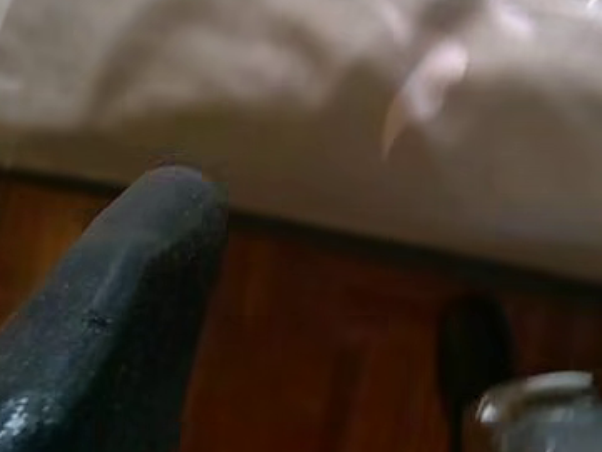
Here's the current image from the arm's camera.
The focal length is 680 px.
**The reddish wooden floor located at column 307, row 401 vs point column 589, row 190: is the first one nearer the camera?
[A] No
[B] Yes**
A

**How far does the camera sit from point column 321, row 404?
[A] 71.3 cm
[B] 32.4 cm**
A

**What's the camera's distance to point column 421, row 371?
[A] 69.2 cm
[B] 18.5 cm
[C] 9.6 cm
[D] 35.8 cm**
A

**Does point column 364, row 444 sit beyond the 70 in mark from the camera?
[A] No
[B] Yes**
A

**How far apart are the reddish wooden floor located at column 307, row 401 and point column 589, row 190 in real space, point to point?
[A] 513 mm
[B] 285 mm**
A

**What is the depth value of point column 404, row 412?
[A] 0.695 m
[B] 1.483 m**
A

